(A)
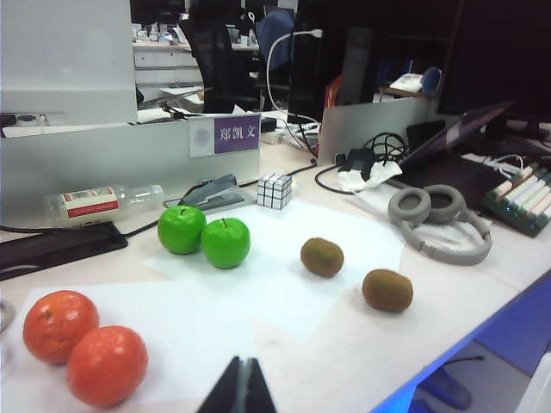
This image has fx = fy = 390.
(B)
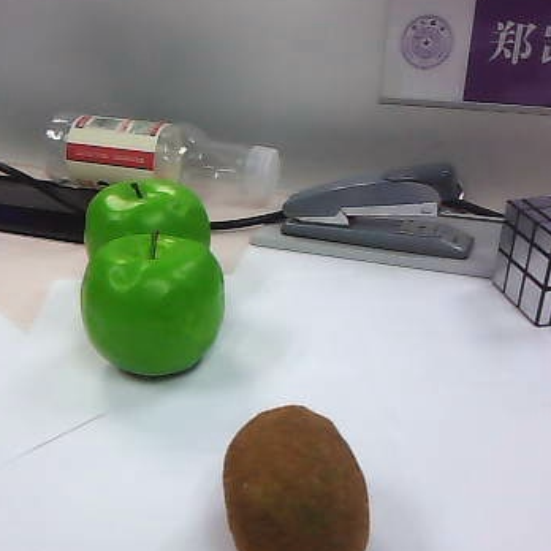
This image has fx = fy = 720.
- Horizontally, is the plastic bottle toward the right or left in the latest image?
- Left.
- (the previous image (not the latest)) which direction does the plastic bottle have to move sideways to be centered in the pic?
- Right.
